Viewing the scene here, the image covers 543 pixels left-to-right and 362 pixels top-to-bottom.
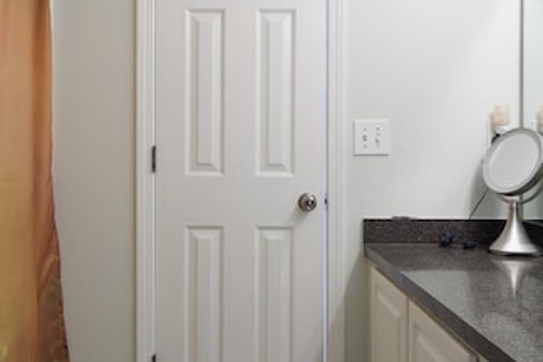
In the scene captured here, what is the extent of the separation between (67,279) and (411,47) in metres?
1.54

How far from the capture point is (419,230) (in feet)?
5.80

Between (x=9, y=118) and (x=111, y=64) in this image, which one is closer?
(x=9, y=118)

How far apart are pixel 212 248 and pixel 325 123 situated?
2.07 ft

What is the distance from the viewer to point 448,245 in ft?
5.66

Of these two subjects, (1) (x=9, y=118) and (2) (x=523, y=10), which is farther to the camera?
(2) (x=523, y=10)

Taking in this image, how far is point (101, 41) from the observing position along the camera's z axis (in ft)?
5.56

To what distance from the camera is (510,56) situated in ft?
5.85

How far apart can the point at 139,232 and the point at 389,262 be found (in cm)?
88

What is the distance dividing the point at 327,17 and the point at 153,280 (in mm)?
1168

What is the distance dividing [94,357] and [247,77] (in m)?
1.18

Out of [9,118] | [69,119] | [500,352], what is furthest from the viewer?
[69,119]

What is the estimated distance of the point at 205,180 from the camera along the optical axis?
1.73 metres

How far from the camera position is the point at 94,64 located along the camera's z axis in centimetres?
170

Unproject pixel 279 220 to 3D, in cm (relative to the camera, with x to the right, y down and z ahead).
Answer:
(2, 15, 175)

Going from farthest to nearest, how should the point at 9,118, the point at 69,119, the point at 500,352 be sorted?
the point at 69,119, the point at 9,118, the point at 500,352

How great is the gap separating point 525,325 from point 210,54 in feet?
4.28

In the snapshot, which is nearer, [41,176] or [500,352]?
[500,352]

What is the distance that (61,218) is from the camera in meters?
1.70

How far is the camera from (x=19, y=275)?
1427 mm

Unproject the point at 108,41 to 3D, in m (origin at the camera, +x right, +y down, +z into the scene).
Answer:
(-0.61, -0.52, 1.70)

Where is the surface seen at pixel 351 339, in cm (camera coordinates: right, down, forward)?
(29, 59, 176)

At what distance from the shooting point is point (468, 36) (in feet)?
5.82
